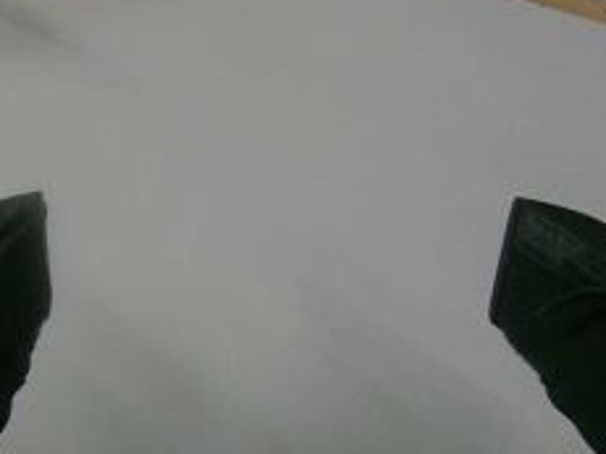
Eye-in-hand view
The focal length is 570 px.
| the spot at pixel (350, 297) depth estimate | 204mm |
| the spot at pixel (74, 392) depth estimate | 166mm |
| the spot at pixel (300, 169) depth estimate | 247mm |
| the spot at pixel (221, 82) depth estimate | 286mm |
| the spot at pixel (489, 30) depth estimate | 354mm |
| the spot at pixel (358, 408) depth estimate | 177mm |
